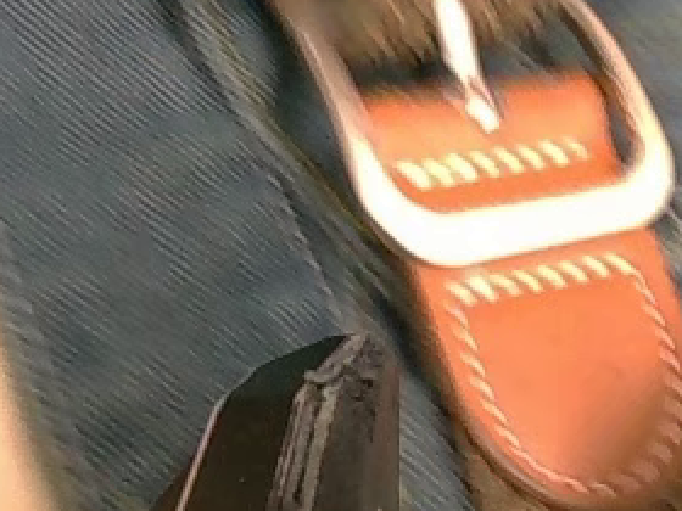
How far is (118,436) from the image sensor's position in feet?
0.349

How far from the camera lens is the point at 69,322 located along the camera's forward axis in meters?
0.112

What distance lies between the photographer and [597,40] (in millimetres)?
127

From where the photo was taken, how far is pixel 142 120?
0.124 m

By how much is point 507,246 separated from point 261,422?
0.151 feet

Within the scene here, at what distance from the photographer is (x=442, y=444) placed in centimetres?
10.6

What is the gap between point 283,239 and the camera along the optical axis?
11.7cm

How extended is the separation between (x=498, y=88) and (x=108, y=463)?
63 millimetres

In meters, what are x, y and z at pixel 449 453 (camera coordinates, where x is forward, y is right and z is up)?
(0.106, 0.012, -0.022)

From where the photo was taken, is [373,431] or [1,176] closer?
[373,431]

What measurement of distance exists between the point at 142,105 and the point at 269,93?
0.015 meters

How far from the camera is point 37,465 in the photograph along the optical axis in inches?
4.20

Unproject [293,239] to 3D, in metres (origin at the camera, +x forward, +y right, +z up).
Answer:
(0.117, -0.005, 0.002)

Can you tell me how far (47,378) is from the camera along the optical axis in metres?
0.110

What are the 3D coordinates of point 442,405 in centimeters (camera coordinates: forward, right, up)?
(10.7, 1.2, -1.7)

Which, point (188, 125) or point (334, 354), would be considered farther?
point (188, 125)

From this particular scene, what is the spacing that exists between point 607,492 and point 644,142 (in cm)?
4.6

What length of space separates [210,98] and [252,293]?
0.027 metres

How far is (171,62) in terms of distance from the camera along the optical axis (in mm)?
127
